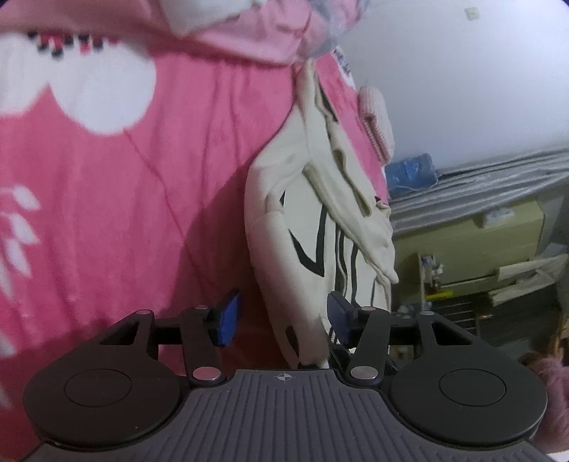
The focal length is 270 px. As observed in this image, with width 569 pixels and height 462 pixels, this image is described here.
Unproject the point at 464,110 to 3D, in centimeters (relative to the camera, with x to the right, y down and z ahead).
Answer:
(124.7, -85.9, 139.7)

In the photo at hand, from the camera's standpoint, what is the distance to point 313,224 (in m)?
0.35

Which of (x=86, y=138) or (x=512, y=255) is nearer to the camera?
(x=86, y=138)

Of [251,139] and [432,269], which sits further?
[432,269]

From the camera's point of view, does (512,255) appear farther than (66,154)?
Yes

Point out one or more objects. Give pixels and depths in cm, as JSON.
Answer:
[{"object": "cream zip-up garment", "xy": [320, 220], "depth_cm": 37.0}]

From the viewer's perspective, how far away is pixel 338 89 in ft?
2.20

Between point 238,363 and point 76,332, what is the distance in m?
0.13

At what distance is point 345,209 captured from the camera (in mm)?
419

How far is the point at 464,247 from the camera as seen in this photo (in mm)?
1895

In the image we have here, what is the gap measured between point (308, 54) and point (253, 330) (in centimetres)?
45.2

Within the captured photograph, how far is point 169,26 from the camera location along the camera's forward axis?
0.14m

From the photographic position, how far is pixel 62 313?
9.4 cm

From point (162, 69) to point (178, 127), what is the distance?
57 millimetres

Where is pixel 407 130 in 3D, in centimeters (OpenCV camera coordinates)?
(87.6, -74.1, 166.1)

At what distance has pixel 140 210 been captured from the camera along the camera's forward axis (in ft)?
0.49

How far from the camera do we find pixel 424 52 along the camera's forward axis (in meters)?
1.21

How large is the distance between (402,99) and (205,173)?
1771mm
